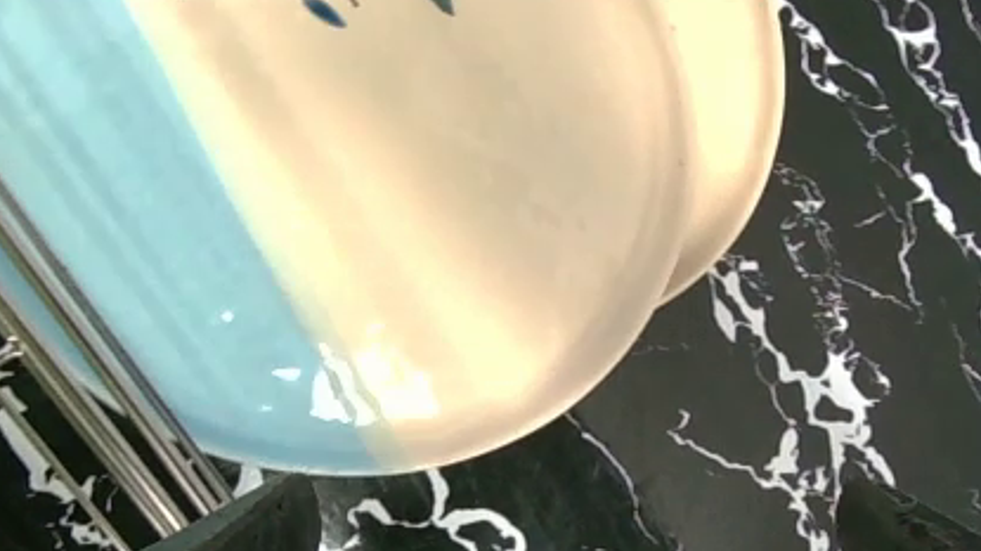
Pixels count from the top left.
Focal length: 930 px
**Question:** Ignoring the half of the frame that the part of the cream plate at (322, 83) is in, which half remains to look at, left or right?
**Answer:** right

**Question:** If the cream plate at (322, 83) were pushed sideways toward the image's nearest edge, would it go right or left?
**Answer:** left

